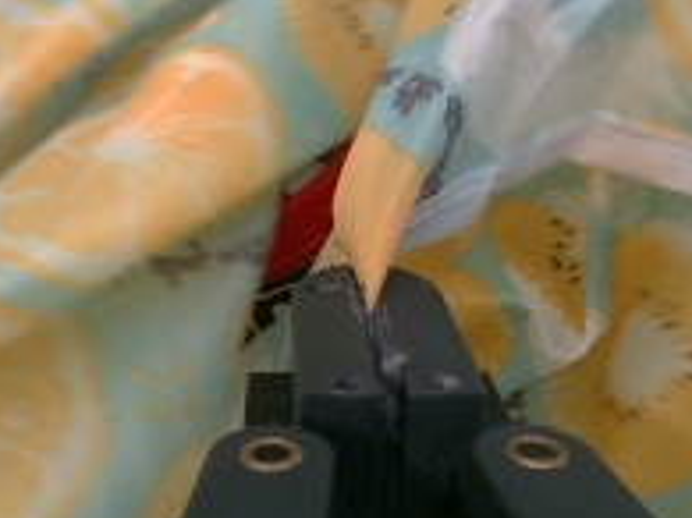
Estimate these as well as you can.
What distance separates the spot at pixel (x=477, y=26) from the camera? 126 millimeters
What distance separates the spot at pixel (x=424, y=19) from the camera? 128 millimeters
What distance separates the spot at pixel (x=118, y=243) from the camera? 124 millimeters
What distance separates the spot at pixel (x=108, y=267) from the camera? 124 millimeters
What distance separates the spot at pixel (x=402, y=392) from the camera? 83 millimeters
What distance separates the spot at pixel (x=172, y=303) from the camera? 136 millimeters
